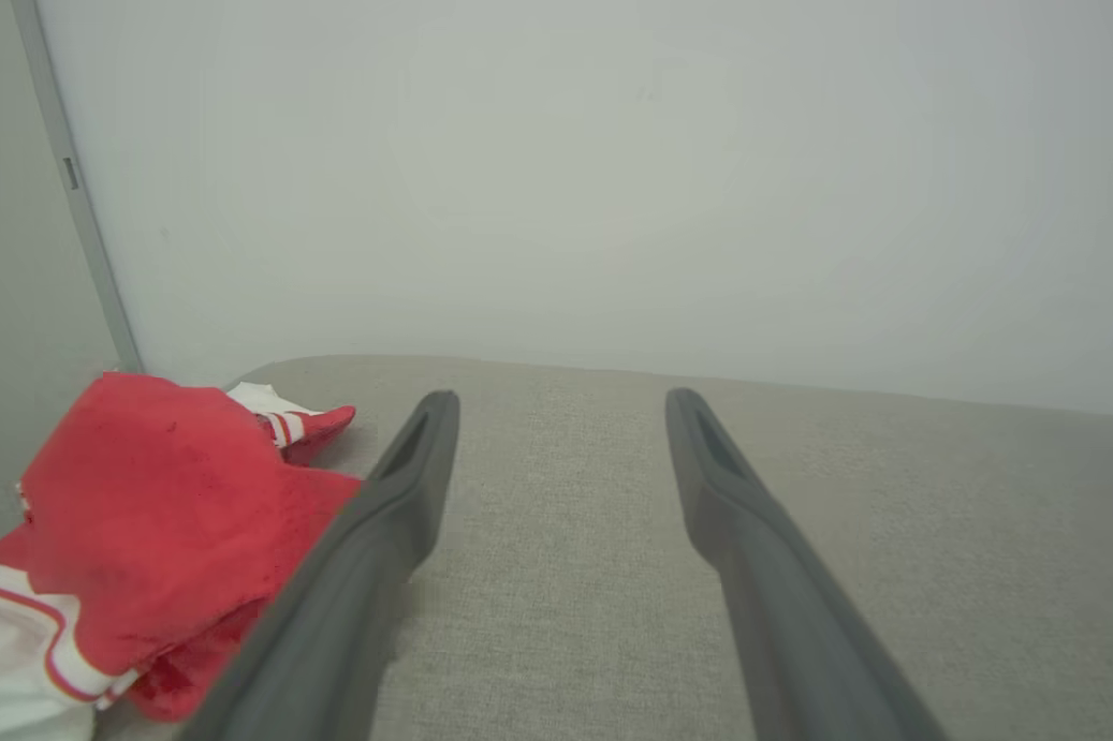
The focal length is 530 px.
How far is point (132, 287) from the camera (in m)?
0.703
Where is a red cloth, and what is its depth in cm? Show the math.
Location: (171, 529)
Edge pixels: (47, 673), (244, 408)
Size in pixels = sqrt((244 - 47)**2 + (673 - 408)**2) = 330 px
Actual size ~ 11.9 cm
Depth = focal length * actual size / size in pixels = 530 * 11.9 / 330 = 19.1 cm
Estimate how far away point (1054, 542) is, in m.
0.306
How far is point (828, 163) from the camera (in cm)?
57.5
